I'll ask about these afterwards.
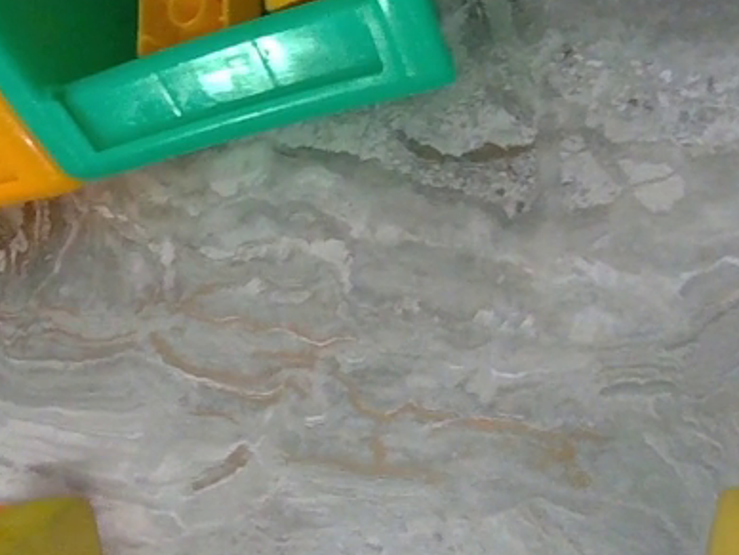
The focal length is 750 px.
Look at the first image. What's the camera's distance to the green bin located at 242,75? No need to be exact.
around 19 centimeters
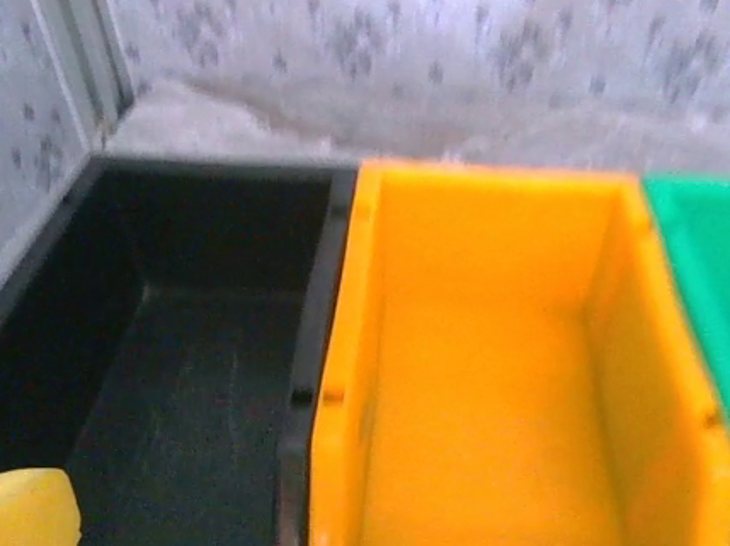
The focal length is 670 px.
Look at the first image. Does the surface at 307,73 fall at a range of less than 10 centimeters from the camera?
no
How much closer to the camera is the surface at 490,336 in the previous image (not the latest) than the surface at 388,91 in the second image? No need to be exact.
30 centimeters
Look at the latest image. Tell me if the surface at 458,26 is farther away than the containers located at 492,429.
yes
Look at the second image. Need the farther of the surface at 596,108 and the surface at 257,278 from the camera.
the surface at 596,108
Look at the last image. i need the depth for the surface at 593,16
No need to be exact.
around 43 centimeters
